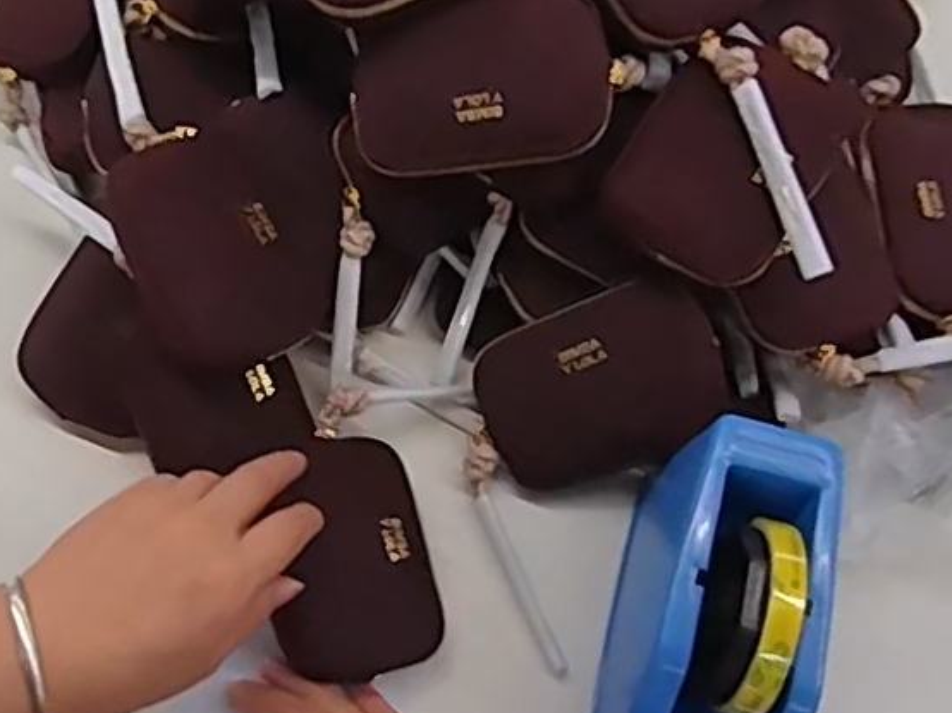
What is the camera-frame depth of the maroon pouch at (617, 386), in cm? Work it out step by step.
Opposite edges: (489, 441), (720, 346)
True size parallel to the image plane ≈ 12.6 cm
Size in the image = √((720 − 489)² + (441 − 346)²) = 250 px
Focal length ≈ 970 px
Depth = focal length × true size ÷ size in the image = 970 × 12.6 ÷ 250 = 48.9 cm
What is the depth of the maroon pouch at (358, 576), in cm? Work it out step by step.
Opposite edges: (356, 436), (356, 684)
True size parallel to the image plane ≈ 11.9 cm
Size in the image = 684 − 436 = 248 px
Depth = focal length × true size ÷ size in the image = 970 × 11.9 ÷ 248 = 46.5 cm
